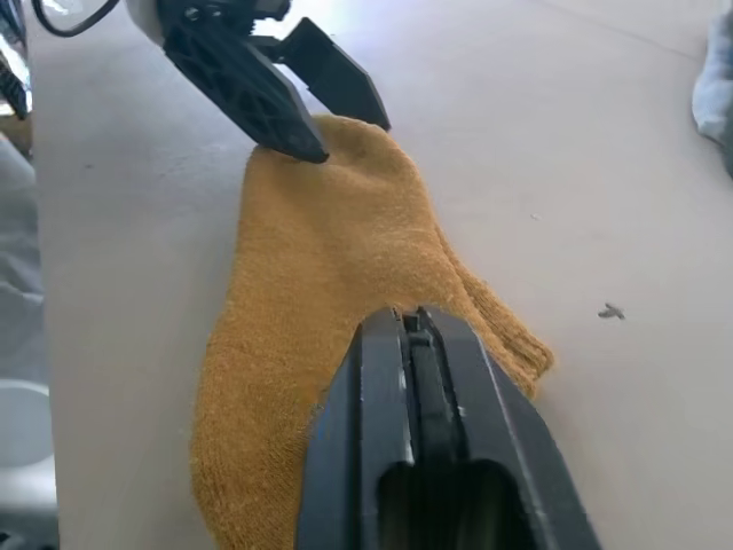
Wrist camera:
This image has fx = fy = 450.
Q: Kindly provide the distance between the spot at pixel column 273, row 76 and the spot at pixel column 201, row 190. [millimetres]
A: Around 70 millimetres, point to point.
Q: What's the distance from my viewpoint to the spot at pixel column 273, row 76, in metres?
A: It's 0.18 metres away.
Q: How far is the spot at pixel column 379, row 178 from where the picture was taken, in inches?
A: 7 inches.
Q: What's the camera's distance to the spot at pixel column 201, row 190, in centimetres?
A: Close to 22 centimetres.
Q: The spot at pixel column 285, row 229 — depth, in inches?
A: Its depth is about 6 inches.
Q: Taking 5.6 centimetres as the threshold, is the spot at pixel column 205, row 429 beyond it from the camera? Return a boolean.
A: true
